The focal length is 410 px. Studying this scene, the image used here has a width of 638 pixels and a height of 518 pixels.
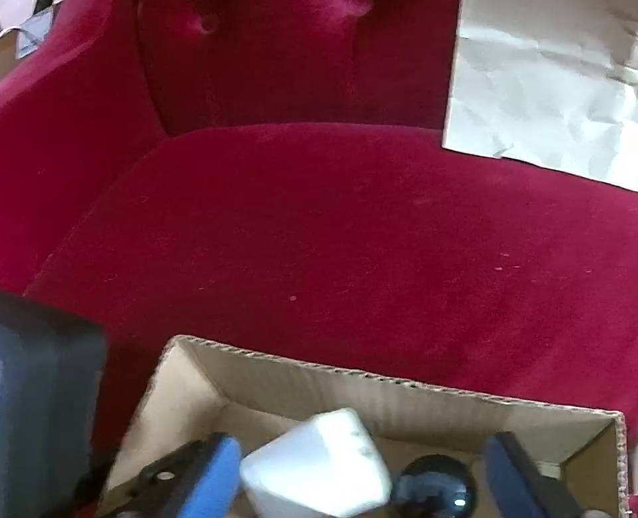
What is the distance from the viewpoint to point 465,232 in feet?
0.934

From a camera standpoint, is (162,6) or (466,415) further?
(162,6)

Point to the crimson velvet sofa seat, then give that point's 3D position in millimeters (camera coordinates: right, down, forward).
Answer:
(439,266), at (82, 4, 267)

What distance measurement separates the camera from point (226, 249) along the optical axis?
0.311 meters

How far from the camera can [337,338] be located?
0.793ft

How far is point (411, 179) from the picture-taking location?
0.334 m

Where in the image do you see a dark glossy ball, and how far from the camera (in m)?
[436,494], 0.139 m

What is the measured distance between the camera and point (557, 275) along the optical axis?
245 mm

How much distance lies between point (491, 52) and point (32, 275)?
493 mm

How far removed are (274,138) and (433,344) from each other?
0.933ft

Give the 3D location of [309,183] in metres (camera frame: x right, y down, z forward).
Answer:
(-0.009, -0.066, 0.350)

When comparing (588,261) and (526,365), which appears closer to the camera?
(526,365)

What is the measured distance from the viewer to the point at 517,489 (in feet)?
0.251

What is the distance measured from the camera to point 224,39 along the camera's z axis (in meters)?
0.396

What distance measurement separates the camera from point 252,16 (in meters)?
0.371

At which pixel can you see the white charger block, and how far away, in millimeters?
[316, 477], 148 millimeters

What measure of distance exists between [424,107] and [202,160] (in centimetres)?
23.3

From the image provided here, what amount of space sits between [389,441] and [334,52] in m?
0.358

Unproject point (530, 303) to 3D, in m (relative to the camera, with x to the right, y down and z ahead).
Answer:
(0.136, 0.026, 0.235)
